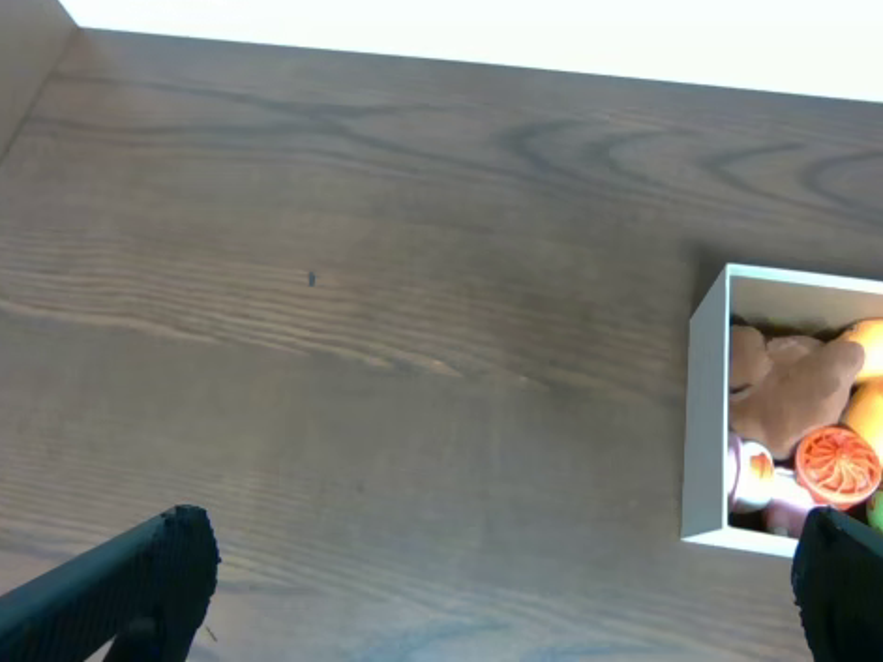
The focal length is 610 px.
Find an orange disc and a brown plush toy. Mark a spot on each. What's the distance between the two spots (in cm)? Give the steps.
Orange disc: pixel (837, 462), depth ~ 40.3 cm
Brown plush toy: pixel (792, 379), depth ~ 42.2 cm
Difference across the image ~ 5.7 cm
Depth difference = 42.2 - 40.3 = 1.9 cm
Total distance = sqrt(difference across the image**2 + depth difference**2) = sqrt(5.7**2 + 1.9**2) = 6.0 cm
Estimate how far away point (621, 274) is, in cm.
55.1
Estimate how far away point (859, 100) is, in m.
0.621
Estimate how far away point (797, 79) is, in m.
0.611
